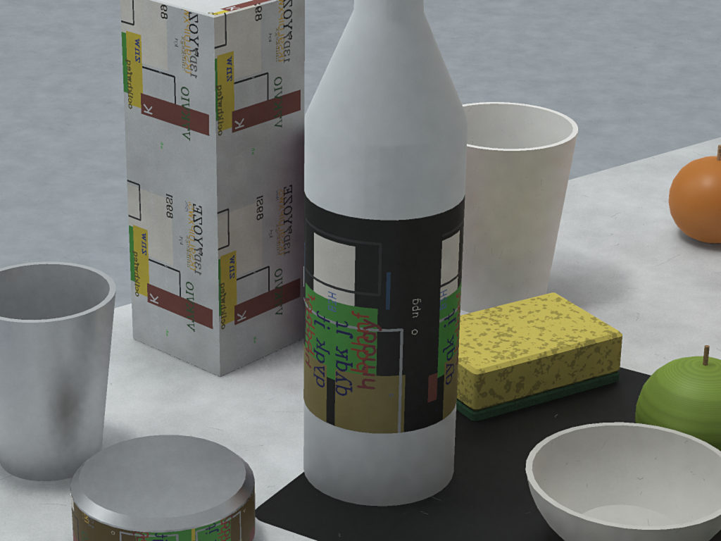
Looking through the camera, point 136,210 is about 1024 mm away.
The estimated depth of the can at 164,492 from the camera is 834 mm.
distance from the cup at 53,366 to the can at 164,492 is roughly 92 mm
